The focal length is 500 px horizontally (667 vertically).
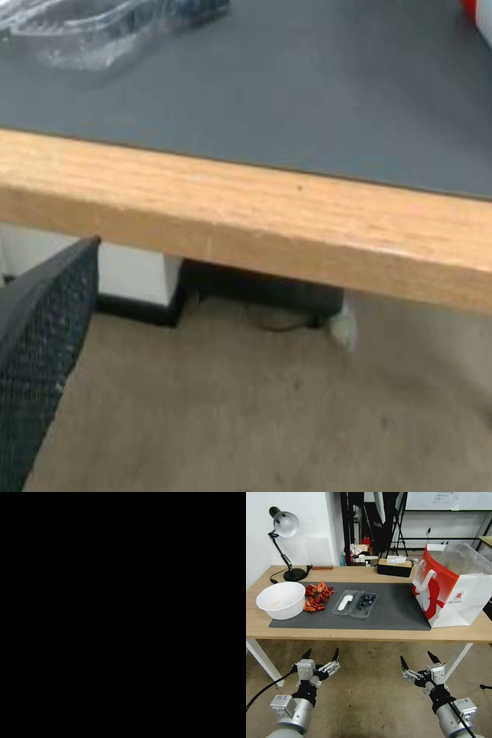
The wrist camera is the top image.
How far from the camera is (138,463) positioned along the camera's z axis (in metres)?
1.06

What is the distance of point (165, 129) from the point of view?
0.34m

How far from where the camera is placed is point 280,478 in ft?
3.39

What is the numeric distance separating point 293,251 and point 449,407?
101.8cm

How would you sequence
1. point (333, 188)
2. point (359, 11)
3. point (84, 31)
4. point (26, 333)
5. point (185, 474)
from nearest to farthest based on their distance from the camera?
point (26, 333), point (333, 188), point (84, 31), point (359, 11), point (185, 474)

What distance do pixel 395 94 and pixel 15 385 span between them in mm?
340

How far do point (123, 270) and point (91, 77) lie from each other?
2.981 ft

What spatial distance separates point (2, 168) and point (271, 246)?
171mm

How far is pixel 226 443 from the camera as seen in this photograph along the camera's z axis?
3.561 ft

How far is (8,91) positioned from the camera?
0.37 meters

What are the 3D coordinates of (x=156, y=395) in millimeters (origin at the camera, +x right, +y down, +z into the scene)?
(-205, 261, 1168)

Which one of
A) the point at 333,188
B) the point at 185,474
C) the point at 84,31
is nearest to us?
the point at 333,188

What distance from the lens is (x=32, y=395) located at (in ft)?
0.29

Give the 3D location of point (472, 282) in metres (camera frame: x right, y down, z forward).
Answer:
(0.113, 0.014, 0.244)

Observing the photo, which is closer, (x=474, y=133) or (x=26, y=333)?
(x=26, y=333)

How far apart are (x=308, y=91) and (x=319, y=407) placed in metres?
0.86

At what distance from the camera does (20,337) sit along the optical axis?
0.281 feet

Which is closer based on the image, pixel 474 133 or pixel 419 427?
pixel 474 133

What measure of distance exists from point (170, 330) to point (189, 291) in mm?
106

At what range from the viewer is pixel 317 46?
436 millimetres

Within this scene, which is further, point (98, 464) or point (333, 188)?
point (98, 464)

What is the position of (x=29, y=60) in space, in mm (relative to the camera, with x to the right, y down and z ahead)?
(-180, -116, 417)

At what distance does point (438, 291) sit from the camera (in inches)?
9.90
